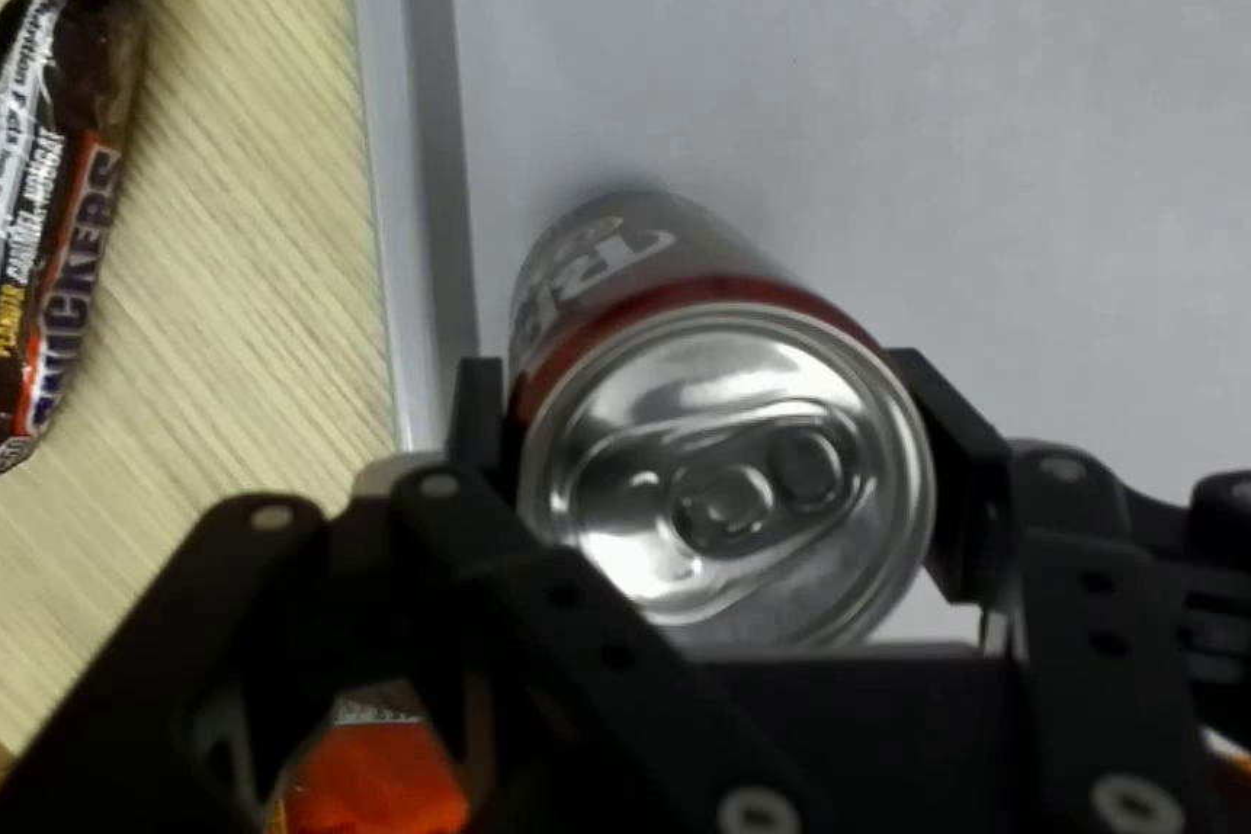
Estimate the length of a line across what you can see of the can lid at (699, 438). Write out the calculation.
Physical span ~ 5.2 cm
Opposite edges: (588, 353), (902, 594)
Span in the image = sqrt((902 - 588)**2 + (594 - 353)**2) = 396 px
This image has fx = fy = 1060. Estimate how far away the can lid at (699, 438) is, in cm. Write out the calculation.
Depth = focal length * physical span / span in the image = 1060 * 5.2 / 396 = 13.9 cm
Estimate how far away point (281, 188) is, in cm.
25.0
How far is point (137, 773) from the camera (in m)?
0.080
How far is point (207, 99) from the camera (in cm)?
24.4
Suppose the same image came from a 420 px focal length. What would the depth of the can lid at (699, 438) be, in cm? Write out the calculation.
Depth = focal length * physical span / span in the image = 420 * 5.2 / 396 = 5.5 cm
